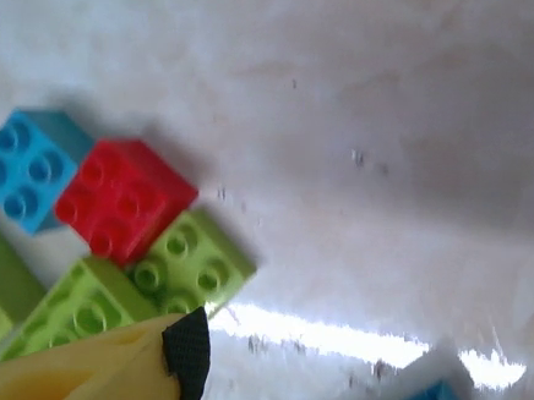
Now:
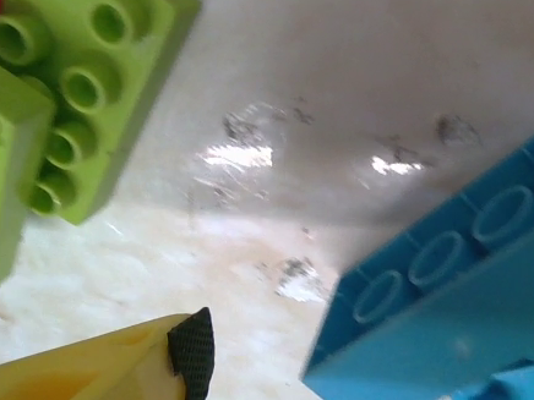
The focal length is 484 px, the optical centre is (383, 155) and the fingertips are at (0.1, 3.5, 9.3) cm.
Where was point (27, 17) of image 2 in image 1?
[160, 267]
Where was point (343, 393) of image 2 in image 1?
out of view
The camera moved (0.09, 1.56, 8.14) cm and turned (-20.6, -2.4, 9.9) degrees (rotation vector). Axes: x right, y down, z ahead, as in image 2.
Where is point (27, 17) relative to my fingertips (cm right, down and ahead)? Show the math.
In image 1: (160, 267)
Lens distortion: small
With the camera's turn undone = (160, 267) rotated by (20.6, 2.4, -9.9) degrees = (197, 124)
Shift in x = 197 - 27 = 170 px
Pixels from centre = 197 - 383 = -186 px
Depth = (focal length * move right - pixels from centre * move ahead) / shift = (484 * 0.09 - (-186) * 8.14) / 170 = (43.56 - (-1514.04)) / 170 = 1557.6 / 170 = 9.2 cm
Right of the camera = (x - centre x) * depth / focal length = (27 - 383) * 9.2 / 484 = -6.8 cm
Down from the camera = (y - centre y) * depth / focal length = (17 - 155) * 9.2 / 484 = -2.6 cm
From the fingertips = (right, down, depth) - fingertips = (-6.8, -2.6, 9.2) - (0.1, 3.5, 9.3) = (-6.9, -6.1, -0.1) cm
If I closed now, would that point be between the fingertips? no
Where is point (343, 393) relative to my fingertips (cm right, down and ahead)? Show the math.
In image 1: out of view, so can't triangulate
Depth: about 9.7 cm
Right of the camera = (x - centre x) * depth / focal length = (343 - 383) * 9.7 / 484 = -0.8 cm
Down from the camera = (y - centre y) * depth / focal length = (393 - 155) * 9.7 / 484 = 4.8 cm
From the fingertips = (right, down, depth) - fingertips = (-0.8, 4.8, 9.7) - (0.1, 3.5, 9.3) = (-0.9, 1.3, 0.4) cm
If I closed now, would that point be between the fingertips? maybe
